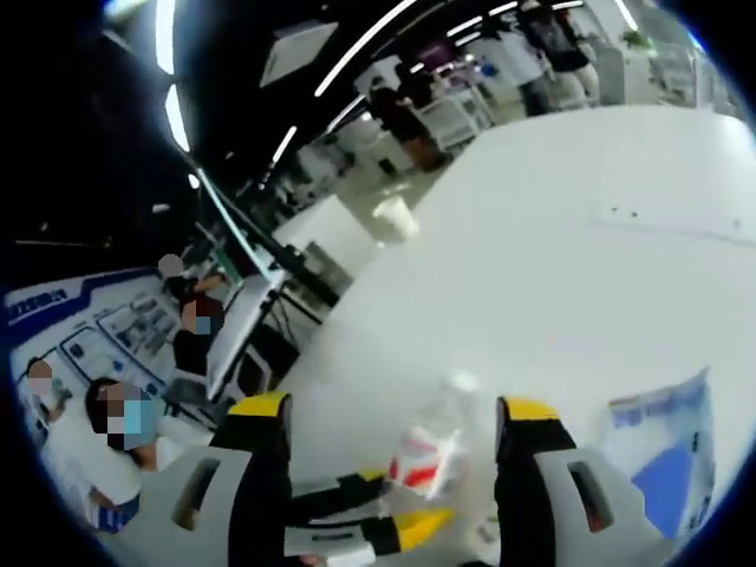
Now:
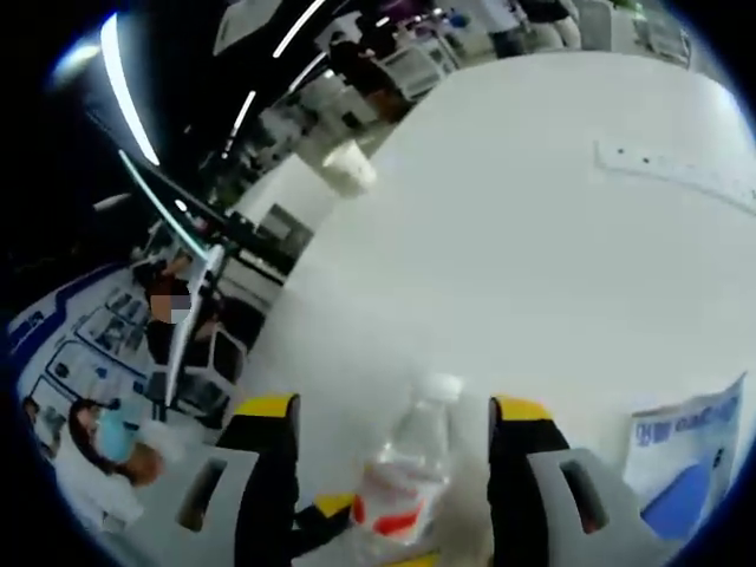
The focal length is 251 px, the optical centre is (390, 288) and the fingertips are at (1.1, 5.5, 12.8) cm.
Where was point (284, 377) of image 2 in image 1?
[325, 387]
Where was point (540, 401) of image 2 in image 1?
[544, 399]
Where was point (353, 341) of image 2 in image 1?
[393, 358]
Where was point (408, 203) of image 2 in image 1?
[444, 253]
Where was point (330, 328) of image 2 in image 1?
[372, 349]
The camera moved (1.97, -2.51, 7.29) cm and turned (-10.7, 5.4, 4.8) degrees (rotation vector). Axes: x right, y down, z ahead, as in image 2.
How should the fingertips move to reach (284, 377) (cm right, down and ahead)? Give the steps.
Same point in image 1: (325, 387)
Lens distortion: large, but it mostly cancels out here
Without the rotation = (325, 387) rotated by (10.7, -5.4, -4.8) degrees = (310, 344)
Parallax in y = 344 - 377 = -33 px
Pixels from centre = 344 - 288 = 56 px
Depth = (focal length * move down - pixels from centre * move ahead) / parallax = (251 * (-2.51) - 56 * 7.29) / (-33) = (-630.01 - 408.24) / (-33) = -1038.25 / (-33) = 31.5 cm
Right of the camera: about -15.0 cm
Down from the camera: about 12.6 cm
From the fingertips = (right, down, depth) - fingertips = (-15.0, 12.6, 31.5) - (1.1, 5.5, 12.8) = (-16.1, 7.1, 18.7) cm
Between the fingers? no
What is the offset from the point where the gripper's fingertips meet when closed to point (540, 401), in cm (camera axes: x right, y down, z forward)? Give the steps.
Same point in image 1: (544, 399)
Lens distortion: large, but it mostly cancels out here
Without the rotation = (544, 399) rotated by (10.7, -5.4, -4.8) degrees = (512, 332)
Parallax in y = 332 - 401 = -69 px
Pixels from centre = 332 - 288 = 44 px
Depth = (focal length * move down - pixels from centre * move ahead) / parallax = (251 * (-2.51) - 44 * 7.29) / (-69) = (-630.01 - 320.76) / (-69) = -950.77 / (-69) = 13.8 cm
Right of the camera: about 10.4 cm
Down from the camera: about 7.8 cm
From the fingertips = (right, down, depth) - fingertips = (10.4, 7.8, 13.8) - (1.1, 5.5, 12.8) = (9.3, 2.3, 1.0) cm
Between the fingers? no
